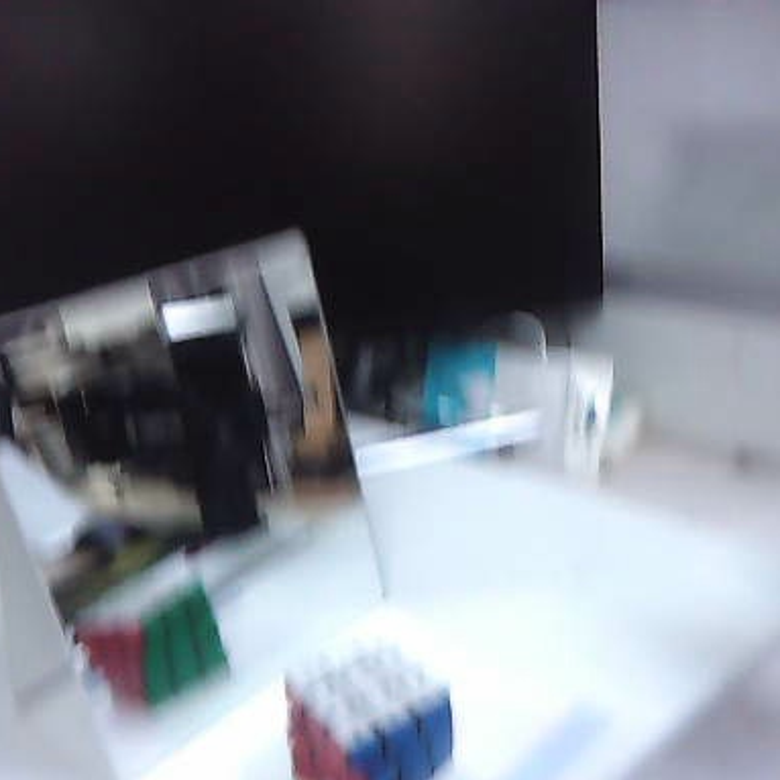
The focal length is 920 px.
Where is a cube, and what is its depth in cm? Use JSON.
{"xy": [371, 723], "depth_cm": 40.5}
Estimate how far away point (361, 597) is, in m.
0.60
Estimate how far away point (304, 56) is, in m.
0.69
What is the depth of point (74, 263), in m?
0.67
